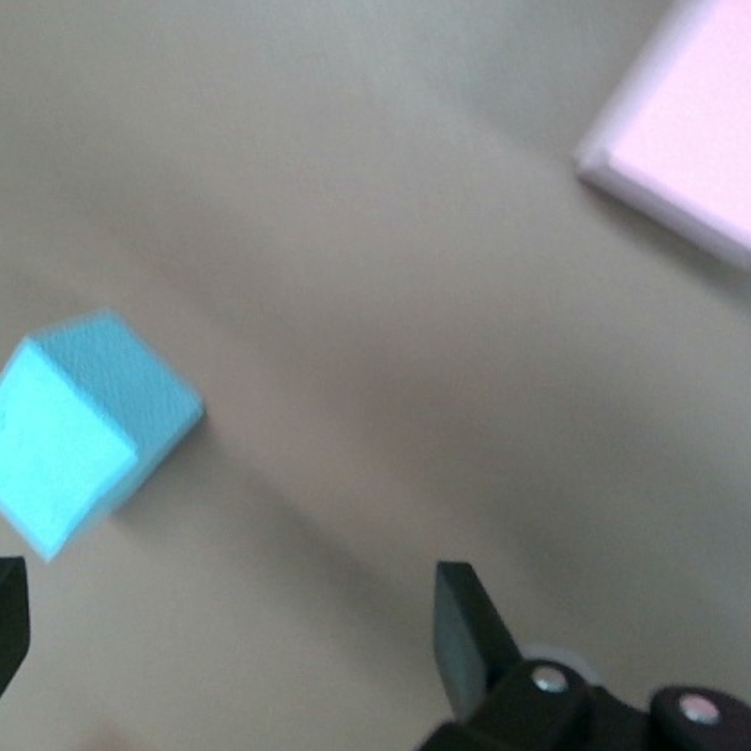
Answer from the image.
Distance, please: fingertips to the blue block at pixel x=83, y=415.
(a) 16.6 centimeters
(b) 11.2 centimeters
b
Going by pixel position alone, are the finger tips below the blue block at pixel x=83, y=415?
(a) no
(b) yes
b
